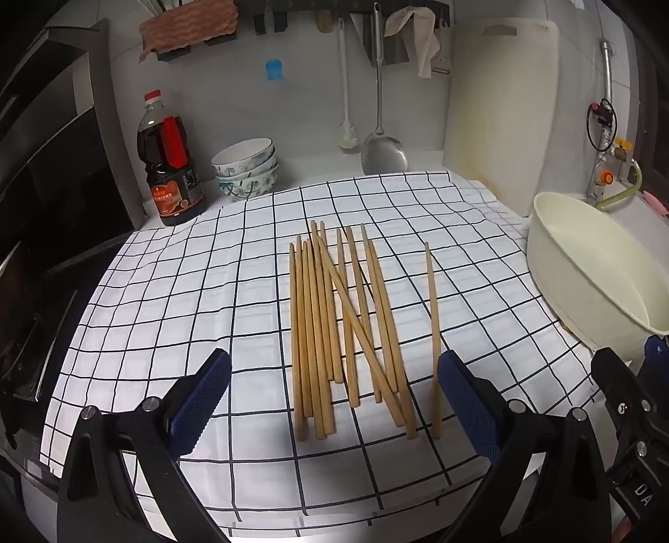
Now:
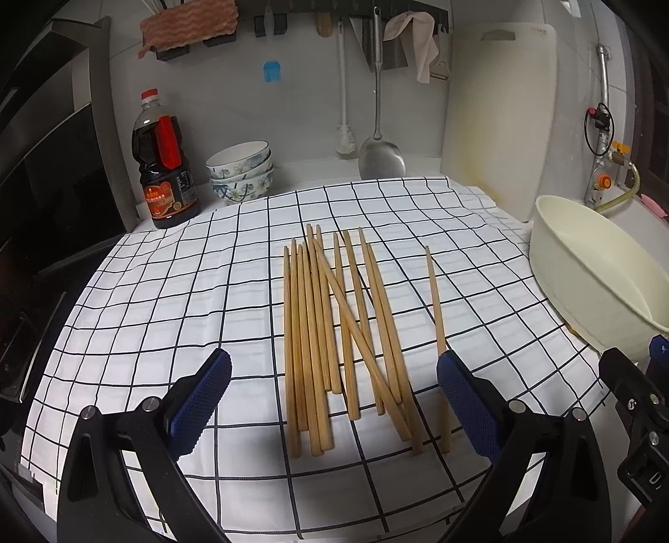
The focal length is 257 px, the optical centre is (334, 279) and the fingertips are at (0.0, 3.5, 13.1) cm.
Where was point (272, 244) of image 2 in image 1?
[278, 241]
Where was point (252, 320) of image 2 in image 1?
[261, 315]
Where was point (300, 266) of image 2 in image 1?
[305, 262]
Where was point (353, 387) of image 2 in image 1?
[353, 377]
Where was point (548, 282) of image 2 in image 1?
[542, 279]
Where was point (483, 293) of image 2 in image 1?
[479, 289]
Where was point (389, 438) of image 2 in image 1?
[386, 424]
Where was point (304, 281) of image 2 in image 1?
[309, 277]
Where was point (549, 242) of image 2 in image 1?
[544, 241]
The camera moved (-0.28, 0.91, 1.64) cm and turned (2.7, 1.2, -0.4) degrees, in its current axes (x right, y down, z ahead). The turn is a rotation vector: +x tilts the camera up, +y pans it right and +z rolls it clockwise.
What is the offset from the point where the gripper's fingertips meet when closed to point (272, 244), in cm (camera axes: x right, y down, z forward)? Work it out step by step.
In image 1: (278, 241)
Lens distortion: small
Without the rotation = (278, 241) rotated by (-2.7, -1.2, 0.4) degrees = (273, 253)
Disparity in y = 253 - 244 = 9 px, too small to triangulate
Depth ≈ 32.2 cm
Right of the camera = (x - centre x) × depth / focal length = (272 - 334) × 32.2 / 257 = -7.8 cm
Down from the camera = (y - centre y) × depth / focal length = (244 - 279) × 32.2 / 257 = -4.4 cm
From the fingertips = (right, down, depth) - fingertips = (-7.8, -4.4, 32.2) - (0.0, 3.5, 13.1) = (-7.8, -7.9, 19.1) cm
Would closing now pinch that exact spot? no
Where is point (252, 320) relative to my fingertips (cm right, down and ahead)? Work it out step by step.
In image 1: (261, 315)
Lens distortion: small
Without the rotation = (261, 315) rotated by (-2.7, -1.2, 0.4) degrees = (254, 327)
Disparity in y = 327 - 320 = 7 px, too small to triangulate
Depth ≈ 22.5 cm
Right of the camera ≈ -7.6 cm
Down from the camera ≈ 3.7 cm
From the fingertips = (right, down, depth) - fingertips = (-7.6, 3.7, 22.5) - (0.0, 3.5, 13.1) = (-7.6, 0.2, 9.4) cm
Would closing now pinch that exact spot? no
